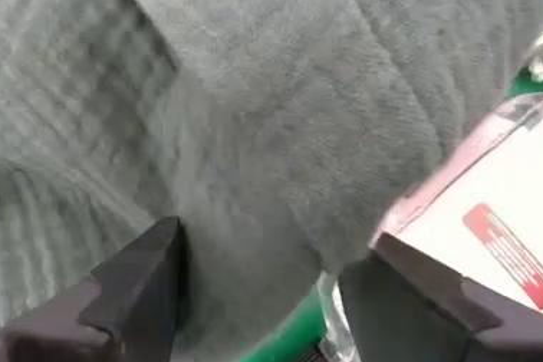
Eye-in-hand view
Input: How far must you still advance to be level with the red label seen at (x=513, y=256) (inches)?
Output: 3.3
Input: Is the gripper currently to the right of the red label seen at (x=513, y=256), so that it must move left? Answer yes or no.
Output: no
